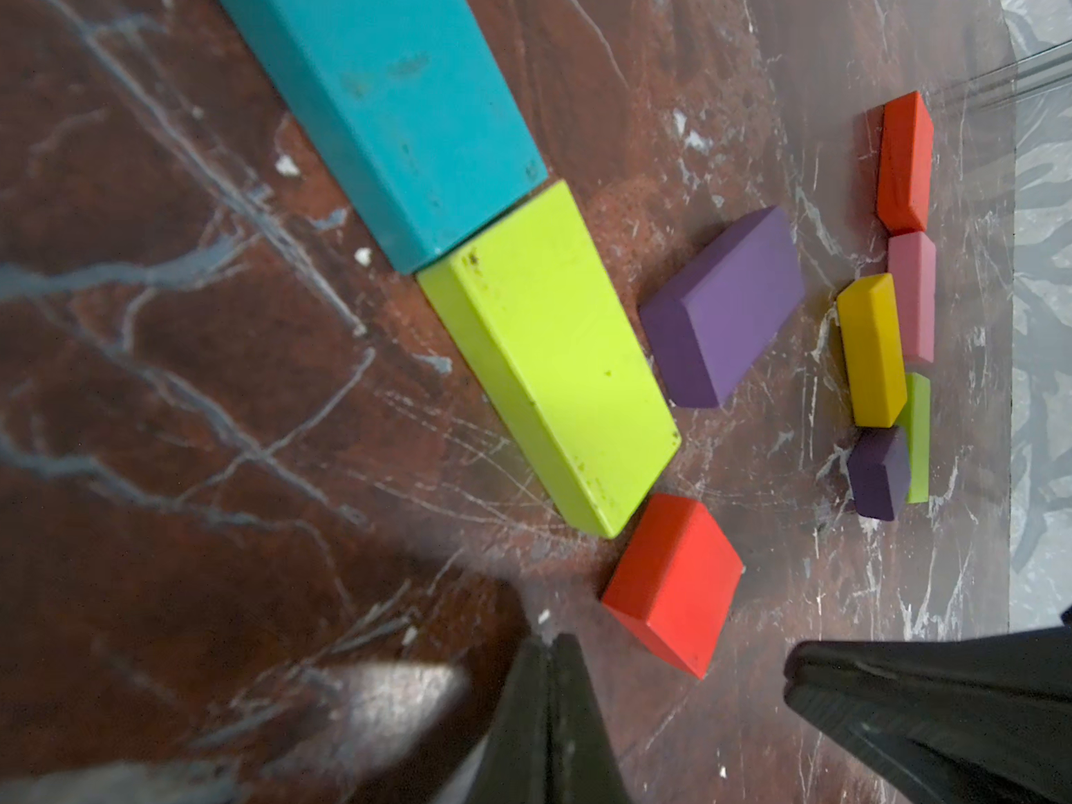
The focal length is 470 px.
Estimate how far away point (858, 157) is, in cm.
22.0
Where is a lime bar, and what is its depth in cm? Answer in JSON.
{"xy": [523, 298], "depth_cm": 8.0}
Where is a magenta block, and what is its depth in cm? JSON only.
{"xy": [717, 313], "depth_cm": 11.7}
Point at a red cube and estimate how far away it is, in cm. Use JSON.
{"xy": [680, 566], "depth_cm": 10.7}
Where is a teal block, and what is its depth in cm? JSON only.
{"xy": [376, 59], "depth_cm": 6.4}
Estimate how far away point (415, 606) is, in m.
0.083
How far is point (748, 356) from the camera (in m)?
0.127
